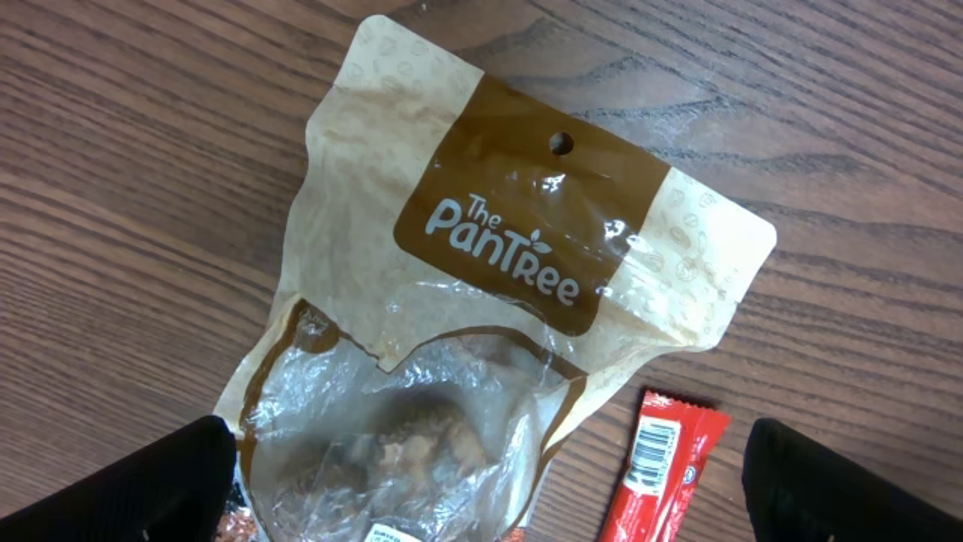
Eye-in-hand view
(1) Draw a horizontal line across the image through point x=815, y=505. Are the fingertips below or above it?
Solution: In the image, the fingertips are above point x=815, y=505.
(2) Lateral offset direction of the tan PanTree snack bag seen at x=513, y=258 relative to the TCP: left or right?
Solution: Pretty sure it's right.
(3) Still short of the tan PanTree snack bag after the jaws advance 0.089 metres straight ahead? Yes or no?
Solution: No.
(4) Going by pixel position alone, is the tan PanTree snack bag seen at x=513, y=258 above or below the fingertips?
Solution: The tan PanTree snack bag seen at x=513, y=258 appears above the fingertips in the photo.
